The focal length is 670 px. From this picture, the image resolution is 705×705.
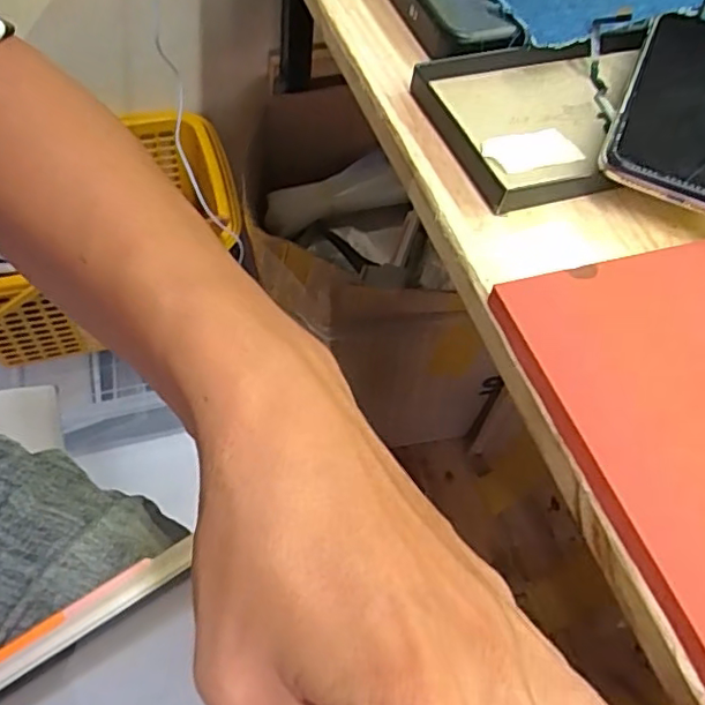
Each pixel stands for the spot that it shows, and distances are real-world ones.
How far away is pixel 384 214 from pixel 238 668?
75.1cm

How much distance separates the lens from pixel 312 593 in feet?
0.500

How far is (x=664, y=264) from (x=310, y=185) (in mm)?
640

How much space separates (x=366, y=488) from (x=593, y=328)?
136mm

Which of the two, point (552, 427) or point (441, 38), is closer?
point (552, 427)

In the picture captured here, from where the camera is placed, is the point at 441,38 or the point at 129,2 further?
the point at 129,2

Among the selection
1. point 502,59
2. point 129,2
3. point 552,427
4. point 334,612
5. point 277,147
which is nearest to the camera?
point 334,612

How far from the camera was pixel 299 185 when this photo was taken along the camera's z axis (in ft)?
2.840

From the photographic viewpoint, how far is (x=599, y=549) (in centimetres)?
23.7

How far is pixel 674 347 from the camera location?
0.264m

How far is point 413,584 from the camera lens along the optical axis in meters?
0.157

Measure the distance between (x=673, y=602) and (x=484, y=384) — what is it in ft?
1.798

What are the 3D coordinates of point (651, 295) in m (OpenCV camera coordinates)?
(0.118, -0.023, 0.276)

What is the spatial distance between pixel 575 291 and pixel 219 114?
2.546ft

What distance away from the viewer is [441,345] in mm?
705

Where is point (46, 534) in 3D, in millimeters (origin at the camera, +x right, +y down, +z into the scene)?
(-155, 92, 334)

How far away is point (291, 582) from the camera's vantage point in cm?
15.4

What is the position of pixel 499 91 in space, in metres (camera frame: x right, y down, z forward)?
(0.077, -0.139, 0.354)

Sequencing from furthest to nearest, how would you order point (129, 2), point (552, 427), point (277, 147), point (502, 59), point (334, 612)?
point (277, 147)
point (129, 2)
point (502, 59)
point (552, 427)
point (334, 612)

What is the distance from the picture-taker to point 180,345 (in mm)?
188

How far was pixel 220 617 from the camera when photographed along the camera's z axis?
163 millimetres

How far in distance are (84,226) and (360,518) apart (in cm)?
13.5

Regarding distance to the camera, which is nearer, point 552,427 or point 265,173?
point 552,427
